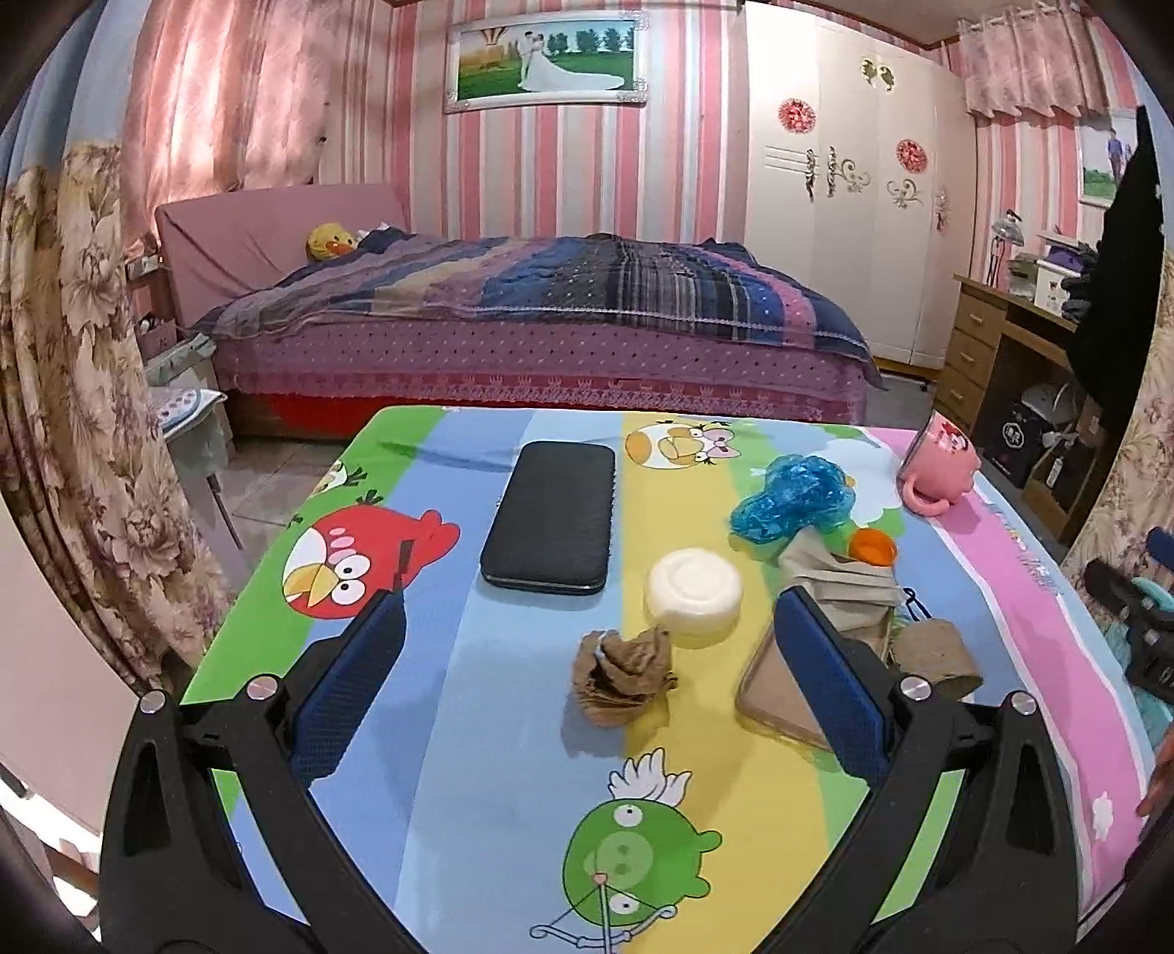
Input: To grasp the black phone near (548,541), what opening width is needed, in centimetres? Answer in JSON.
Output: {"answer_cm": 7.9}
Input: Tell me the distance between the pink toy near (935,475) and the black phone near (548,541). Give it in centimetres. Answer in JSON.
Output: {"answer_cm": 35.1}
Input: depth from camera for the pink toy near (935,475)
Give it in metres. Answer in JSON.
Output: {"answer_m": 0.328}
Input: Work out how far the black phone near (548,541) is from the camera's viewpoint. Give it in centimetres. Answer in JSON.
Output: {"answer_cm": 29.1}
